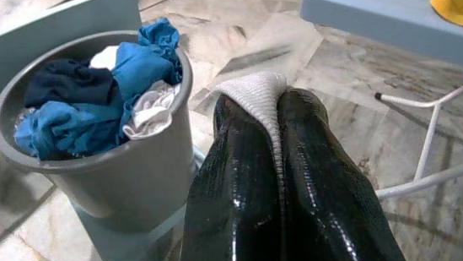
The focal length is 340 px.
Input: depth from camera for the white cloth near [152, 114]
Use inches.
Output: 19.1 inches
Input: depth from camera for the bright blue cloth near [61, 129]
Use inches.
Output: 17.8 inches
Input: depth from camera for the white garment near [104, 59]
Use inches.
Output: 23.0 inches
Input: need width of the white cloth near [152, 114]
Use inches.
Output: 2.2 inches
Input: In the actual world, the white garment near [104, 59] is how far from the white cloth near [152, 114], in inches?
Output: 6.6 inches
